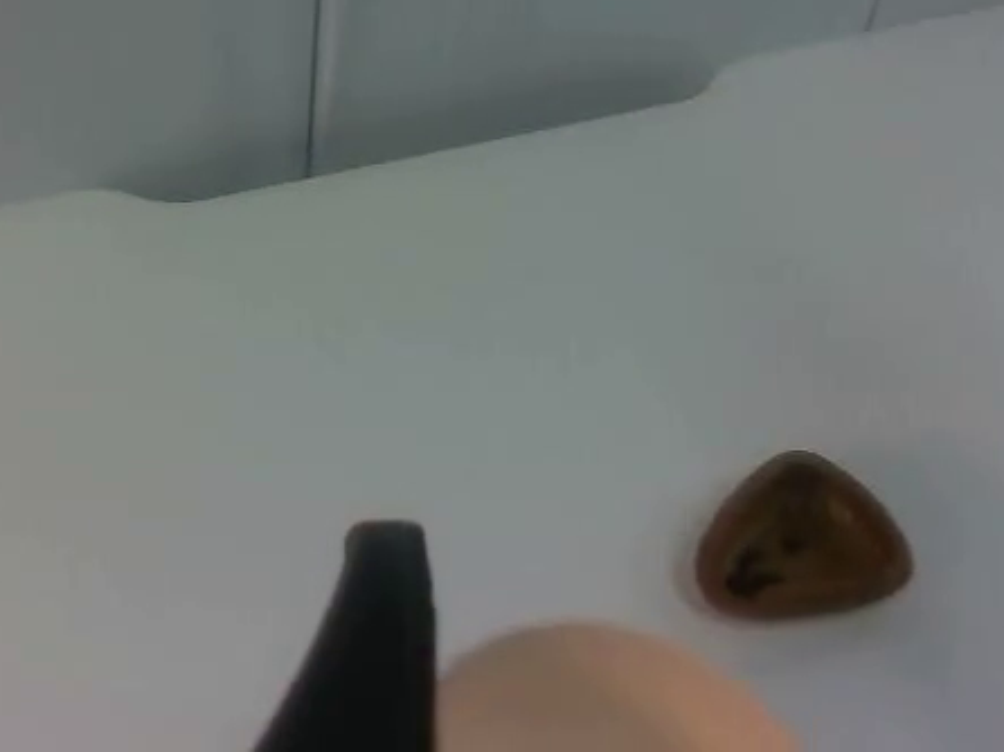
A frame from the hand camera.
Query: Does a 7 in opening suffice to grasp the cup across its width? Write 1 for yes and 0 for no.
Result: 1
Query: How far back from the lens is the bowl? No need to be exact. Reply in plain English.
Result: It's roughly 19 in from the lens.
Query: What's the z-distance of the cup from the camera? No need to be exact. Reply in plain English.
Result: Depth: 23 in.
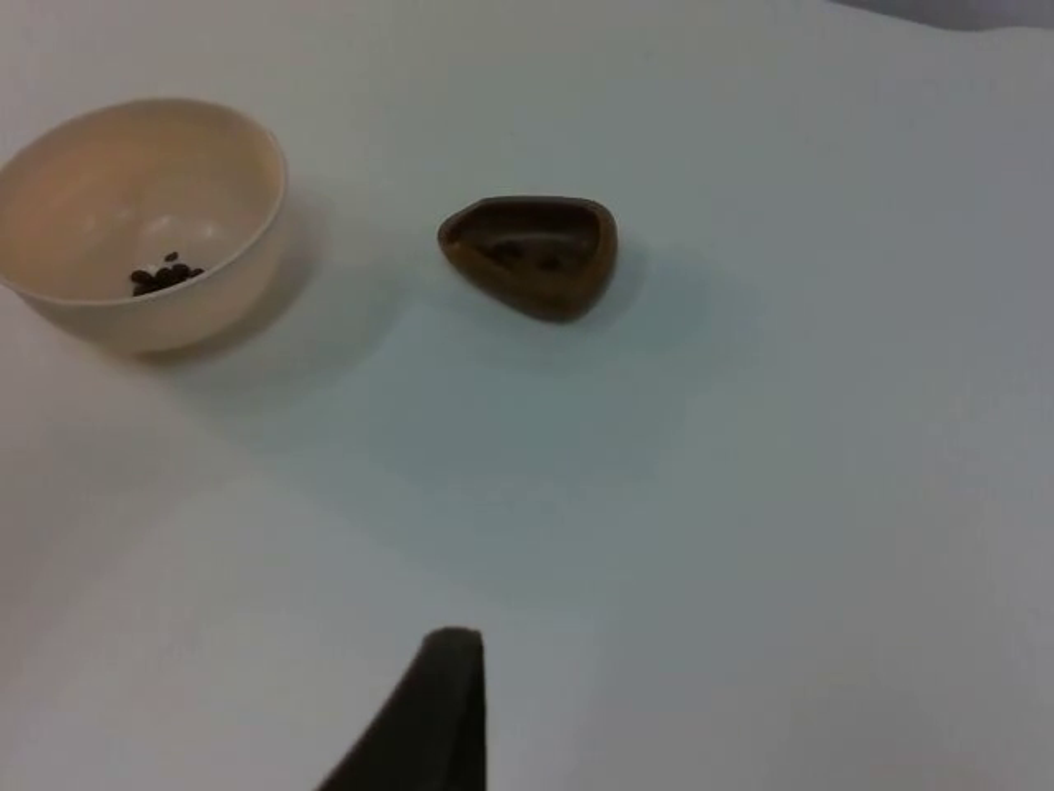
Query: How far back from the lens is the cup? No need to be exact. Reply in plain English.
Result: It's roughly 20 in from the lens.
